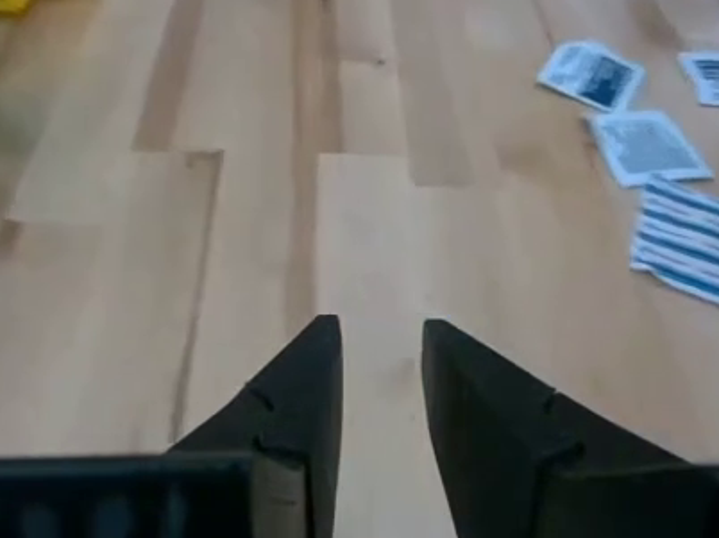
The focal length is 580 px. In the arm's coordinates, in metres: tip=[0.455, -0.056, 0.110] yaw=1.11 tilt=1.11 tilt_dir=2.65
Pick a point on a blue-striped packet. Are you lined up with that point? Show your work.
Blue-striped packet: at (709, 242)
Going straight down, the gripper lands at: (353, 513)
Offset right in the picture: about 0.156 m
Offset up in the picture: about 0.110 m
Picture right, in the arm's axes = (cos(yaw), sin(yaw)) = (cos(1.11), sin(1.11)) = (0.445, 0.896)
Picture up, in the arm's axes = (-sin(yaw), cos(yaw)) = (-0.896, 0.445)
Move = offset right * picture right + offset up * picture up = 0.156 * (0.445, 0.896) + 0.110 * (-0.896, 0.445) = (-0.029, 0.189) m
Goal = tip + move = (0.455, -0.056) + (-0.029, 0.189) = (0.426, 0.133) m
Distance to move = sqrt((-0.029)^2 + 0.189^2) = 0.191 m
Lined up (within 0.02 m)? 0.191 >= 0.02, so no
